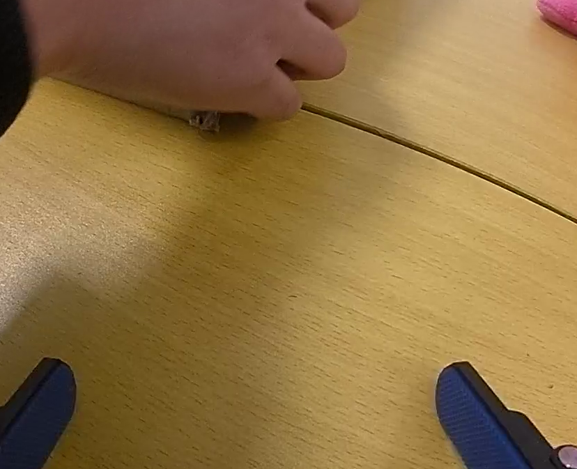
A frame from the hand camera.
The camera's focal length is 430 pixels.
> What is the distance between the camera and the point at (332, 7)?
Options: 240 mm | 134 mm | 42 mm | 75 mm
134 mm
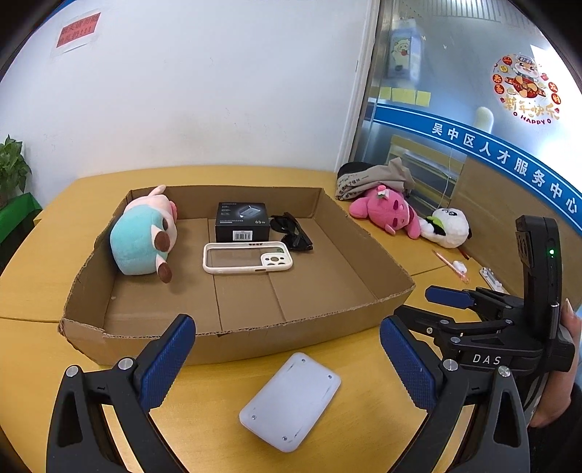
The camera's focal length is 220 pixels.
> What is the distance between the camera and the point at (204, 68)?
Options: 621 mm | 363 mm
621 mm
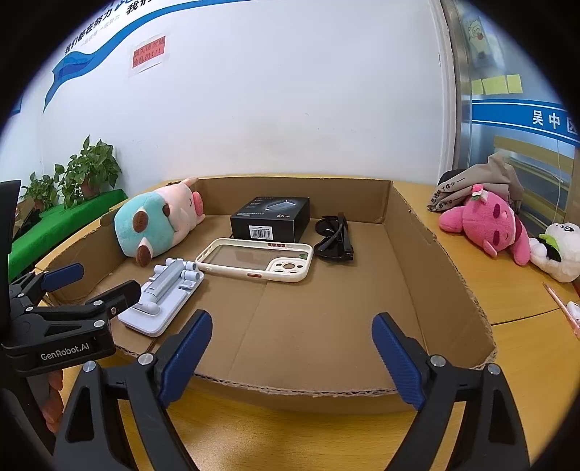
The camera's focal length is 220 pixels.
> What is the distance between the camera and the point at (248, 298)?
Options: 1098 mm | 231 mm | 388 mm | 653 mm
231 mm
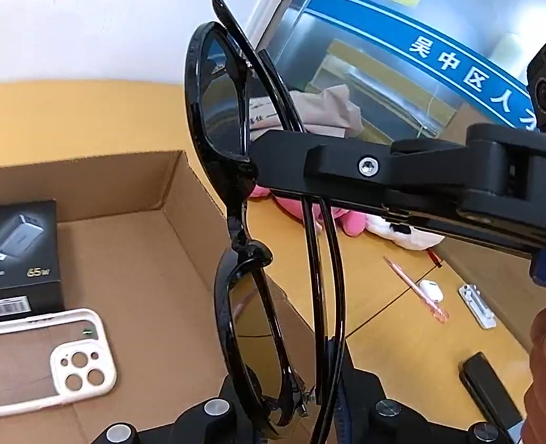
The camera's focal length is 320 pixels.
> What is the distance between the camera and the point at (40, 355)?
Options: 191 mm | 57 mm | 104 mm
191 mm
